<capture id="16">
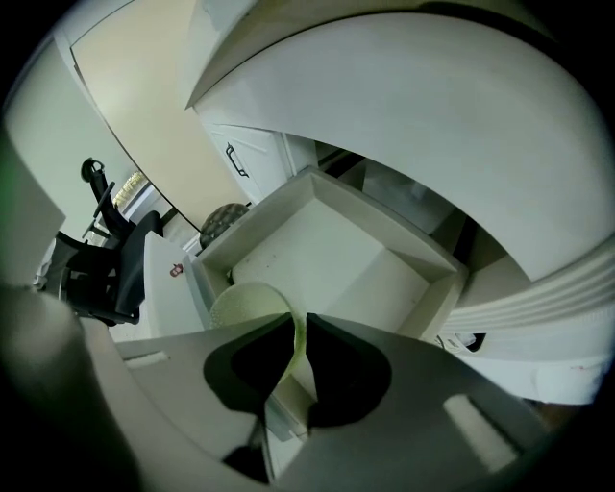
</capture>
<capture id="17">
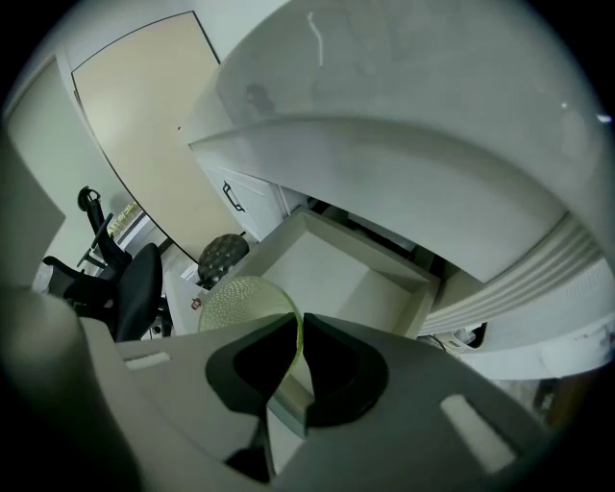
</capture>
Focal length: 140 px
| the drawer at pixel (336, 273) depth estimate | 24 centimeters |
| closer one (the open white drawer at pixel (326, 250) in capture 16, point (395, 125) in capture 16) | point (395, 125) in capture 16 |
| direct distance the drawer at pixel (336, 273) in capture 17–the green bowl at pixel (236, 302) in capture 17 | 17 centimeters |
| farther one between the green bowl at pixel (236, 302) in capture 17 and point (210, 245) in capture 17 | point (210, 245) in capture 17 |
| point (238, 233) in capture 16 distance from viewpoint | 20 centimeters |
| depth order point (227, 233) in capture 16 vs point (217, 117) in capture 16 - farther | point (217, 117) in capture 16 |
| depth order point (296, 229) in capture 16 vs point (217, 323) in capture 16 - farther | point (296, 229) in capture 16 |
